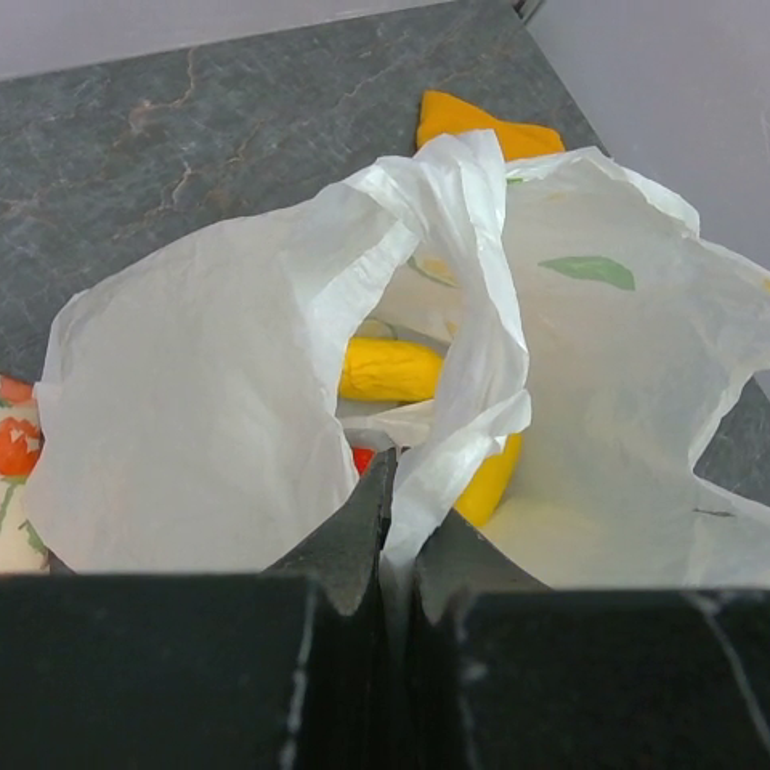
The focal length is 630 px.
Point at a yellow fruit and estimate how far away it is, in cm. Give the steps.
Position in the image: (384, 369)
Endpoints: (388, 399), (393, 340)
Apparent size = √((393 − 388)² + (399 − 340)²) = 59 px
Actual size ≈ 4.6 cm
Depth = focal length × actual size / apparent size = 630 × 4.6 / 59 = 49.1 cm
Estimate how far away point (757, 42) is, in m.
0.627
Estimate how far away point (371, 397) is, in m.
0.489
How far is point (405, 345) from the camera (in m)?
0.491
